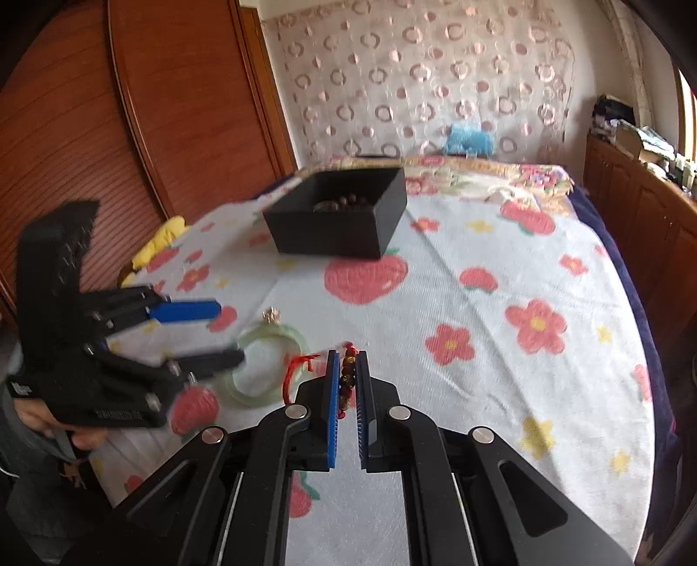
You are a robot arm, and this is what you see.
Q1. Estimate how far the point at (344, 331) lies from the point at (194, 135) in the physical scene. (Unit: m) Digits only.
A1. 1.119

Q2. How far is the point at (407, 419) from where the picture was taken (m)? Digits only.
A2. 0.074

Q3. The point at (404, 193) or the point at (344, 331), farther from camera?
A3. point at (404, 193)

Q4. Report the point-to-point distance between the point at (404, 193) and the point at (407, 419). (Unit: m) Digits only.
A4. 0.294

